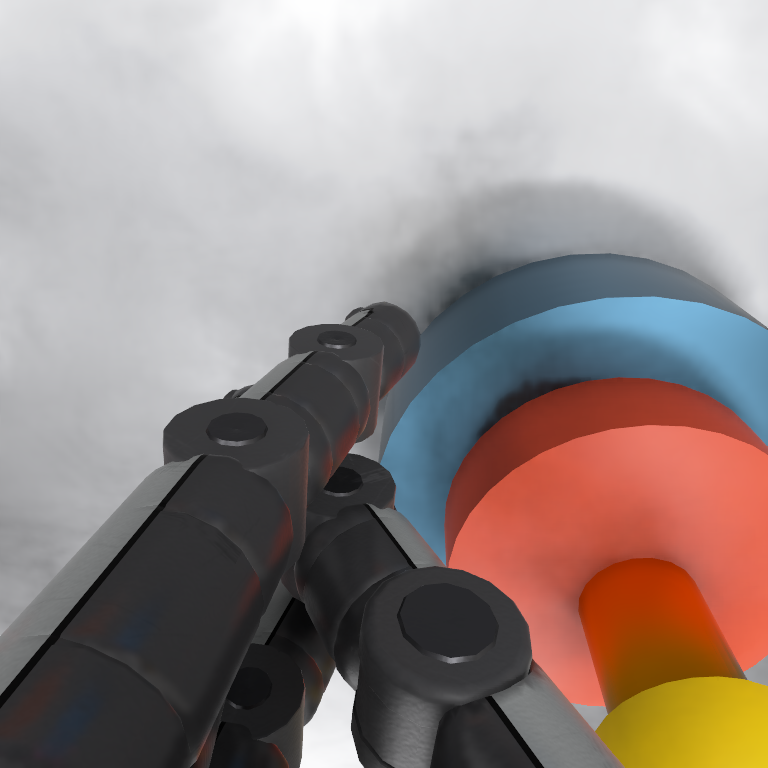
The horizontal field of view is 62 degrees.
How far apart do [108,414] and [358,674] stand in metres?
0.221

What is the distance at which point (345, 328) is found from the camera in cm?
11.3

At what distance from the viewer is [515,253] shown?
0.234 m

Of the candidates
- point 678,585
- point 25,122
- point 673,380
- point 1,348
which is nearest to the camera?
point 678,585

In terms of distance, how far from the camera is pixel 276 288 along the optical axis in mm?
245

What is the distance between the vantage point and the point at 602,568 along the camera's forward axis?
0.594 feet

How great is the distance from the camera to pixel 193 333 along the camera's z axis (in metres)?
0.255

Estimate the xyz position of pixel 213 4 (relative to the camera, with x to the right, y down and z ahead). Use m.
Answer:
(-0.055, -0.122, 0.204)

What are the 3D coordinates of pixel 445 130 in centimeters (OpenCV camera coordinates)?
(2.1, -8.6, 21.7)

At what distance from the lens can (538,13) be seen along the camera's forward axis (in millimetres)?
200

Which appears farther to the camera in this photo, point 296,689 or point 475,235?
point 475,235

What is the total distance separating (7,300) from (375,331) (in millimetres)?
203

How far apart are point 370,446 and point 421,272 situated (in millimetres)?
79

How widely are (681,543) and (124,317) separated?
0.213 metres

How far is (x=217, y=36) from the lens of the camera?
0.208m

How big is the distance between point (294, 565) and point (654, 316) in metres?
0.136

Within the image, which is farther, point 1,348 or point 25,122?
point 1,348

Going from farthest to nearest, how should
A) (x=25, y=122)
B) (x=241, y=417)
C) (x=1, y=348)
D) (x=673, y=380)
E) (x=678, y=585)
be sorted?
1. (x=1, y=348)
2. (x=25, y=122)
3. (x=673, y=380)
4. (x=678, y=585)
5. (x=241, y=417)

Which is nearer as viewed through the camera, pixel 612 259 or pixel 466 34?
pixel 466 34

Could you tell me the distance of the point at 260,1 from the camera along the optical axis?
203 millimetres

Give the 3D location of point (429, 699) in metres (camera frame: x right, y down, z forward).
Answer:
(0.005, 0.036, 0.072)

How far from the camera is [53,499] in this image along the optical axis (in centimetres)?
29.6

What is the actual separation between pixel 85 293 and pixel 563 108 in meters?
0.189
